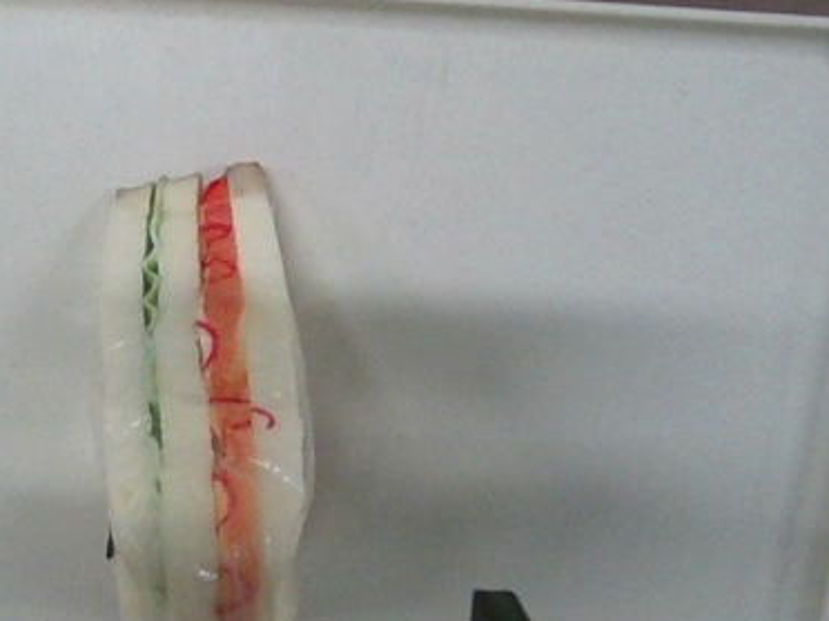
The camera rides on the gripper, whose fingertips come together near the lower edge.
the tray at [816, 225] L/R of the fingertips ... right
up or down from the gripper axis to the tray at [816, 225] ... up
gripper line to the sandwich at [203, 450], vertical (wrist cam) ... up: 11 millimetres
